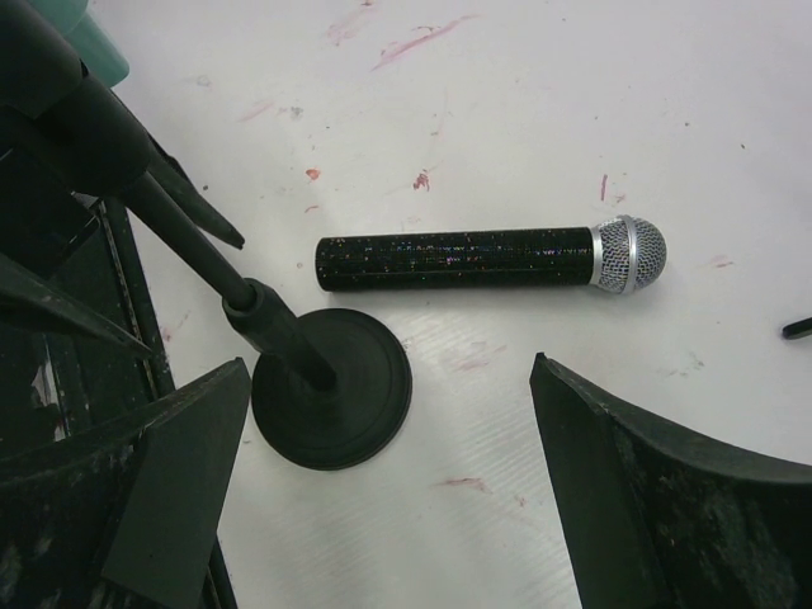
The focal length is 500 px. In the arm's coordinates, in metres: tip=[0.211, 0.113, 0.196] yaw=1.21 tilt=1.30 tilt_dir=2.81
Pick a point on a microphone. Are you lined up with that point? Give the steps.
Microphone: pixel (615, 256)
Where the gripper would land if lowered vertically: (430, 457)
Gap right in the picture ≈ 0.122 m
Gap up in the picture ≈ 0.111 m
Picture right, in the arm's axes = (cos(yaw), sin(yaw)) = (cos(1.21), sin(1.21)) = (0.353, 0.936)
Picture up, in the arm's axes = (-sin(yaw), cos(yaw)) = (-0.936, 0.353)
Move = gap right × picture right + gap up × picture up = 0.122 × (0.353, 0.936) + 0.111 × (-0.936, 0.353) = (-0.061, 0.153) m
New position = tip + move = (0.211, 0.113) + (-0.061, 0.153) = (0.150, 0.266) m
Distance to move = √((-0.061)² + 0.153²) = 0.165 m
Lined up (within 0.02 m)? 0.165 ≥ 0.02, so no
